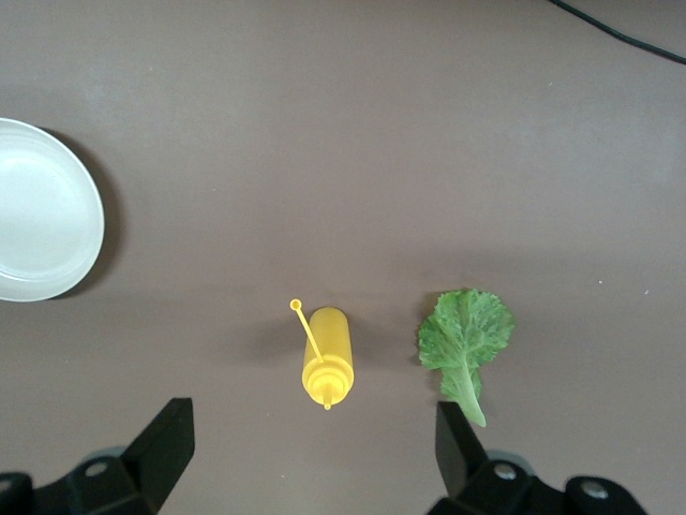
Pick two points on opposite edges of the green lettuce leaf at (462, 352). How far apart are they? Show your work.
Actual size: about 9.3 cm
Edge pixels: (419, 340), (489, 360)
Apparent size = sqrt((489 - 419)^2 + (360 - 340)^2) = 73 px
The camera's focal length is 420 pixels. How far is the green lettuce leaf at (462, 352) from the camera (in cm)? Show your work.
Distance = focal length * actual size / apparent size = 420 * 9.3 / 73 = 53.5 cm
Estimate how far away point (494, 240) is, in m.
0.500
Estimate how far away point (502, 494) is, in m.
0.096
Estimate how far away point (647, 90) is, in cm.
46.9
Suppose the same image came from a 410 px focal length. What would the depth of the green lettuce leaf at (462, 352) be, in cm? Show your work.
Distance = focal length * actual size / apparent size = 410 * 9.3 / 73 = 52.2 cm
